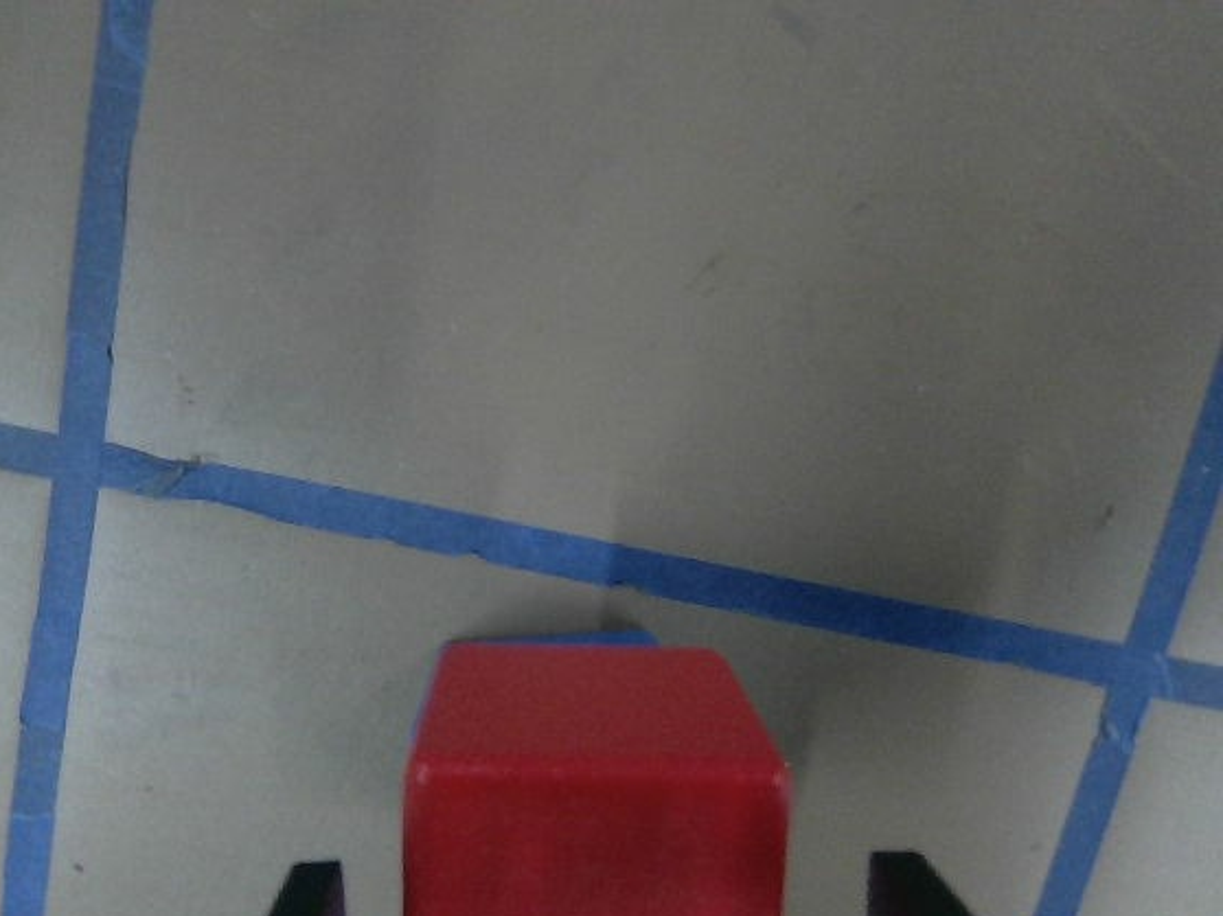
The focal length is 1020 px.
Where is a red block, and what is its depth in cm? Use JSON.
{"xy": [597, 789], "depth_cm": 12.5}
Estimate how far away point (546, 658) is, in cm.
17.0
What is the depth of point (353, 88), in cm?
20.3
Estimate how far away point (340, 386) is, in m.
0.215
